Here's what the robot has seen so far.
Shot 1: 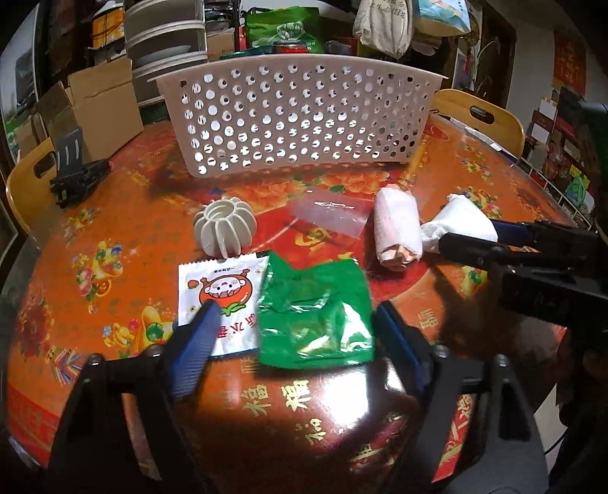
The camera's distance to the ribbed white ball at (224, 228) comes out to 14.0 cm.
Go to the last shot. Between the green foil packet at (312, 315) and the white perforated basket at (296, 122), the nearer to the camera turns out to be the green foil packet.
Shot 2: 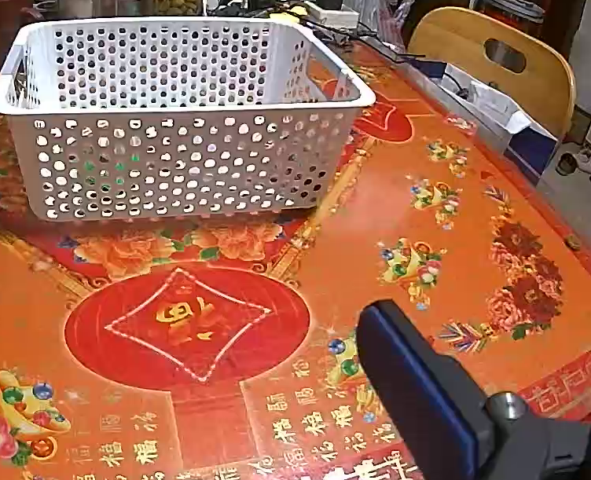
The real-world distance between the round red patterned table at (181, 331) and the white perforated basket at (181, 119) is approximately 15.2 cm.
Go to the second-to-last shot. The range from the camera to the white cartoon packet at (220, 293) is 12.9 cm.
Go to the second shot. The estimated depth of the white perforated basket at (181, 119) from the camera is 32.7 cm.
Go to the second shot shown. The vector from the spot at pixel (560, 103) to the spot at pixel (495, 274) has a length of 52.0 cm.
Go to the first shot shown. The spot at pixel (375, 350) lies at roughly 11.3 cm from the camera.
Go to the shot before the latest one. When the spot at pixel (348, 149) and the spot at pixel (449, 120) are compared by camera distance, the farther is the spot at pixel (449, 120).
